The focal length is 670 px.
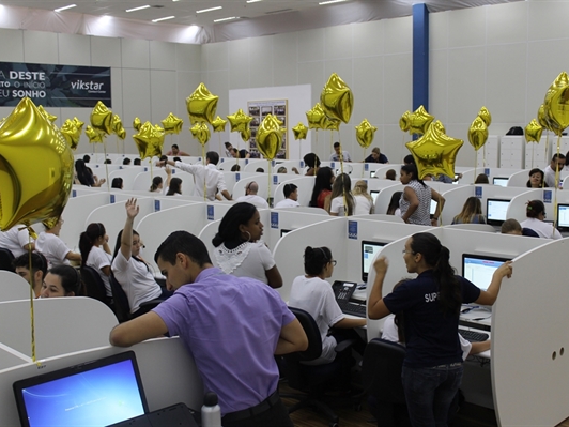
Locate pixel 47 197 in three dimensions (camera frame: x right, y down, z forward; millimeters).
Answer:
(-681, -46, 1928)

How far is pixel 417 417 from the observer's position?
297 cm

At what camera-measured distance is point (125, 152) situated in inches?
755

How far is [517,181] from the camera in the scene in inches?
347

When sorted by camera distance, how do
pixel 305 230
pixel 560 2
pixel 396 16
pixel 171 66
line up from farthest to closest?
pixel 171 66 → pixel 396 16 → pixel 560 2 → pixel 305 230

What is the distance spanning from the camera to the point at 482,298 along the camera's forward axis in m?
3.14

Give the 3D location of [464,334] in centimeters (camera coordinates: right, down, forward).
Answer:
(99, 66, 367)

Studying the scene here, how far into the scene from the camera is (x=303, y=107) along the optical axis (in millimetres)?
17295

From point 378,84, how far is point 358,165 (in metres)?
5.48

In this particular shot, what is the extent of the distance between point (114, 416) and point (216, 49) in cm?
1841

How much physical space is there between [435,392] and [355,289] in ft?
5.33

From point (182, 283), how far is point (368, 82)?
14.3 m

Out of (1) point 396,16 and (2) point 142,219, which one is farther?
(1) point 396,16

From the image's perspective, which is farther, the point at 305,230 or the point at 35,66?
the point at 35,66

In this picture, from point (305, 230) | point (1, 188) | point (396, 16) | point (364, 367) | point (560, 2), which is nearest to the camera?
point (1, 188)

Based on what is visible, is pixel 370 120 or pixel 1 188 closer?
pixel 1 188

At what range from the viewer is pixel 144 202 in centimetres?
632

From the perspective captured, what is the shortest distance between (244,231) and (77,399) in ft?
6.45

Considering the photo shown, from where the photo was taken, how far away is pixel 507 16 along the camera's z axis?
13447mm

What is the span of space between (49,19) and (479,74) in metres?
10.9

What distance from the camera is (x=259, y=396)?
2.15 meters

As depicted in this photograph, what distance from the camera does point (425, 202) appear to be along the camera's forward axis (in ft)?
19.5

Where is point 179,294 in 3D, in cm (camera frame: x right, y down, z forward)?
(-33, 26, 213)
